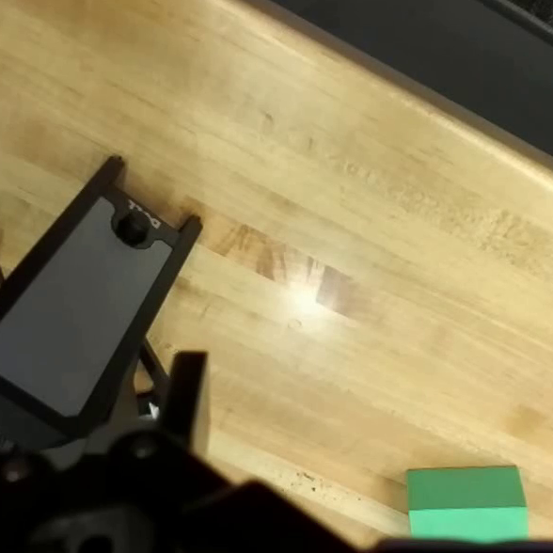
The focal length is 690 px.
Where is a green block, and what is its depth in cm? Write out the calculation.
Location: (466, 503)
Edge pixels: (410, 506), (525, 503)
Size in the image = √((525 - 410)² + (506 - 503)²) = 115 px
True size ≈ 7.4 cm
Depth = focal length × true size / size in the image = 690 × 7.4 / 115 = 44.4 cm
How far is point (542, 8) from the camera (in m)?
1.186
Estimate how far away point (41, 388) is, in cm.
27.0
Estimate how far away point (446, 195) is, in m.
0.371
